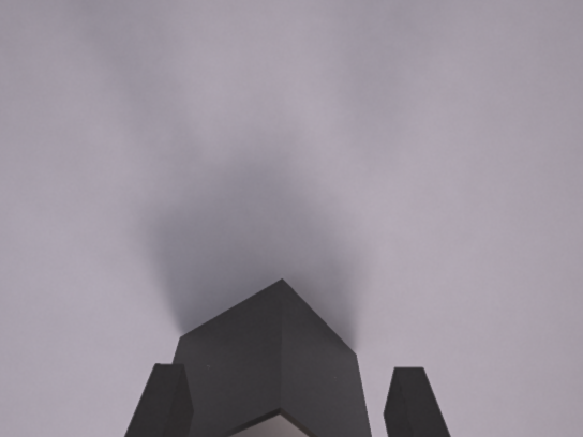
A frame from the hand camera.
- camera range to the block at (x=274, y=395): 4.0 in
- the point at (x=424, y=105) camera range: 4.3 in
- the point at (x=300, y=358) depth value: 4.7 in
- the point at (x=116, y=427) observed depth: 7.5 in
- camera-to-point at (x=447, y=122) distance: 4.4 in
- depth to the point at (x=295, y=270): 5.5 in
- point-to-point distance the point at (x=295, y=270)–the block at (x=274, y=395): 1.9 in
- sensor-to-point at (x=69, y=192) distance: 4.8 in
